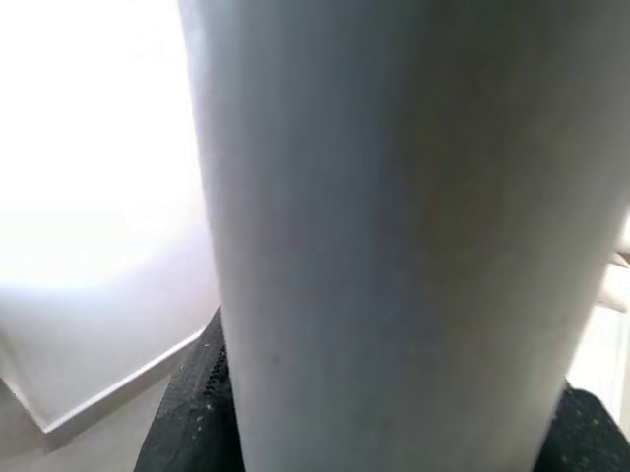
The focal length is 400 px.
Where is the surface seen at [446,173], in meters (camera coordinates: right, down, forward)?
(0.017, -0.007, 0.050)

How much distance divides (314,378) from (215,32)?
0.051 meters

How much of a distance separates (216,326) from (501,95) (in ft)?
0.199

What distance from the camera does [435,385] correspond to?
6.1cm

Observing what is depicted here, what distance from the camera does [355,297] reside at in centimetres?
5.6

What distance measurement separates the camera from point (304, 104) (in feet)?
0.161

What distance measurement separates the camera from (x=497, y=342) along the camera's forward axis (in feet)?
0.191

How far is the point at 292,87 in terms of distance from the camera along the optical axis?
0.049 metres

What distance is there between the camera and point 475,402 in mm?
62

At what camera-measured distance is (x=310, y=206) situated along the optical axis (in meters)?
0.052

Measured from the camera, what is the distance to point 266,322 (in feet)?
0.199

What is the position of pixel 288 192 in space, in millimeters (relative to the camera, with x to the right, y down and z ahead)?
(-3, -5, 52)

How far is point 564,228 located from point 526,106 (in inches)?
0.71

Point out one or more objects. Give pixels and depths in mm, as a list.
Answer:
- leg [395,237]: 52 mm
